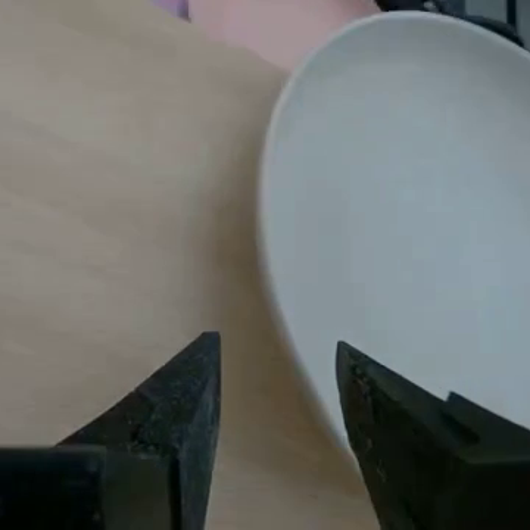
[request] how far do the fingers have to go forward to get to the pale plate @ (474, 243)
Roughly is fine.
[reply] 0.09 metres
